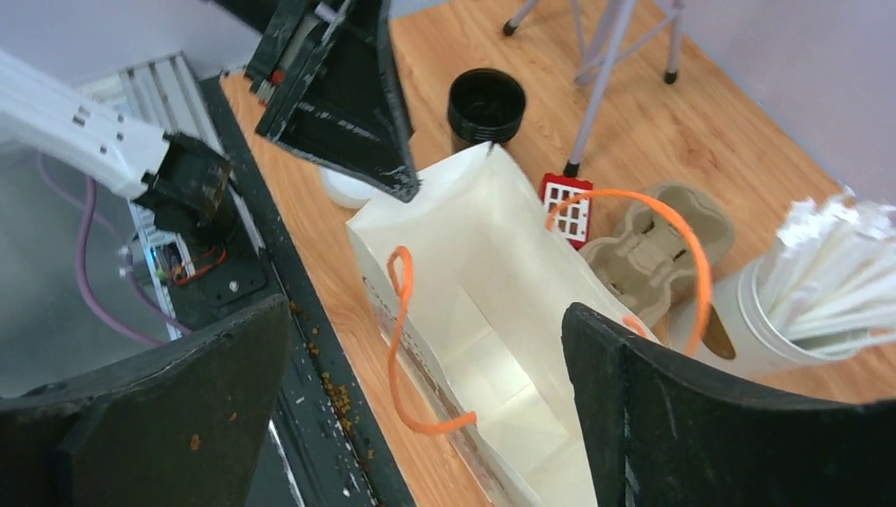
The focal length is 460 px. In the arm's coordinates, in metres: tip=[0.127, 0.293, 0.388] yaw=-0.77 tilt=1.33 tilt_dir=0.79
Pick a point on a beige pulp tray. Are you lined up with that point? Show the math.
Beige pulp tray: pixel (639, 261)
Going straight down, the gripper lands at: (424, 420)
Error right in the image ≈ 0.226 m
Error up in the image ≈ 0.154 m
Image right, in the arm's axes = (cos(yaw), sin(yaw)) = (cos(-0.77), sin(-0.77)) = (0.718, -0.696)
Image up, in the arm's axes = (-sin(yaw), cos(yaw)) = (0.696, 0.718)
Move = error right · image right + error up · image up = 0.226 · (0.718, -0.696) + 0.154 · (0.696, 0.718) = (0.269, -0.047) m
Target = tip + move = (0.127, 0.293) + (0.269, -0.047) = (0.396, 0.246) m
Distance to move = √(0.269² + (-0.047)²) = 0.273 m
Lined up (within 0.02 m)? 0.273 ≥ 0.02, so no
